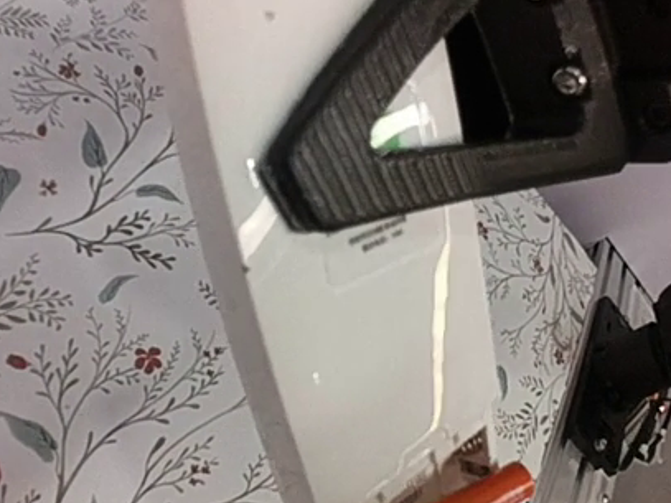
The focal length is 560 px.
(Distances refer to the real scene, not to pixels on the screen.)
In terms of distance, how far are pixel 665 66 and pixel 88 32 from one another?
0.339 m

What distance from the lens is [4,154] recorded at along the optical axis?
255mm

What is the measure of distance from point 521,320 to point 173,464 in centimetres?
30.9

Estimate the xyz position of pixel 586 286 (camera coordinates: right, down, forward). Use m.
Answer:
(0.260, 0.035, 0.544)

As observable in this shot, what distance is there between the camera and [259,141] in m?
0.081

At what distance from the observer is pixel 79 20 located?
0.327 meters

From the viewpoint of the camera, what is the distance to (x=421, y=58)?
87 mm

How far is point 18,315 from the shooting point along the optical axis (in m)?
0.225

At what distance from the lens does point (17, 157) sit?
25.9 cm

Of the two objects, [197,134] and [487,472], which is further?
[487,472]

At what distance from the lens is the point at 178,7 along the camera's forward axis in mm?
73

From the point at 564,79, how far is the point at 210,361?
21.9 centimetres

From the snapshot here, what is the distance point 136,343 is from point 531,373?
11.85 inches

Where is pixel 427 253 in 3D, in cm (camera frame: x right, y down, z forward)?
(1.7, 0.0, 10.4)

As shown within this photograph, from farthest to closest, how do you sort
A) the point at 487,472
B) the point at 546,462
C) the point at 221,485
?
the point at 546,462 → the point at 221,485 → the point at 487,472

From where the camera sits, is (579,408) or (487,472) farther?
(579,408)

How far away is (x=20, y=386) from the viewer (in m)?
0.211

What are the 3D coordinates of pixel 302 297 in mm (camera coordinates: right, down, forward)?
(-5, 7, 88)

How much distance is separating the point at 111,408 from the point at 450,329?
18.0cm

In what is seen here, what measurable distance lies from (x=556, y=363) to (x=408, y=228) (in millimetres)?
397

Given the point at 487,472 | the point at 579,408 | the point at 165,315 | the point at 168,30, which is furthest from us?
the point at 579,408

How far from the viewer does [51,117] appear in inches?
11.12

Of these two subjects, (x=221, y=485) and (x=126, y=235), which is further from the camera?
(x=126, y=235)
